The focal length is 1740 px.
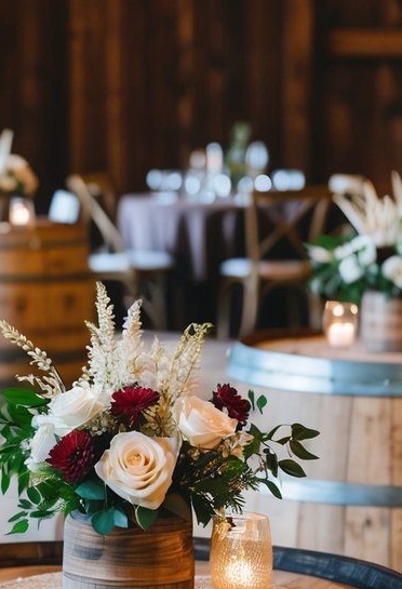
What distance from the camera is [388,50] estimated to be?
39.0ft

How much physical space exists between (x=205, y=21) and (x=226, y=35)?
0.17m

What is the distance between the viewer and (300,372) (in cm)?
364

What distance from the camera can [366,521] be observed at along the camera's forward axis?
3517 millimetres

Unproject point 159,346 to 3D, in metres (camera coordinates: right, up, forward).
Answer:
(-0.05, -0.07, 2.26)

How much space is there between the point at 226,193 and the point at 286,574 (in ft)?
25.8

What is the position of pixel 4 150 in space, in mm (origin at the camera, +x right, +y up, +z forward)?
(-887, 650, 7831)

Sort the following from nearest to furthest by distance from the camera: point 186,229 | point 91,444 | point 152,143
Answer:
point 91,444, point 186,229, point 152,143

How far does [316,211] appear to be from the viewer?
33.3 feet

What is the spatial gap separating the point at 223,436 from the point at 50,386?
10.3 inches

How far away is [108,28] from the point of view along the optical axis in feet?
39.6

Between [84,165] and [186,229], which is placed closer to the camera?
[186,229]

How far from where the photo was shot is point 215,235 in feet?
32.2

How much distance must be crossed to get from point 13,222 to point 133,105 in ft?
15.4

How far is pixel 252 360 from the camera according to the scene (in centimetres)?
376

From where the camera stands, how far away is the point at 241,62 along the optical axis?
12.2 m

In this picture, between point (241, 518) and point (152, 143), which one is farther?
point (152, 143)

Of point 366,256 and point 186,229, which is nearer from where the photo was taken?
point 366,256

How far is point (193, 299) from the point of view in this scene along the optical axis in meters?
10.6

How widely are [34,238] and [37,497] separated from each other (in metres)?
4.98

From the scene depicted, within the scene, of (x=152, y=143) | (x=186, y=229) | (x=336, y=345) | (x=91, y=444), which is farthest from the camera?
(x=152, y=143)

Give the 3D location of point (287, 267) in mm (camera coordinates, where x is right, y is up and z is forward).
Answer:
(487, 152, 9784)

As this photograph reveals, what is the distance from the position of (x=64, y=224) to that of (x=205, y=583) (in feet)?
16.3
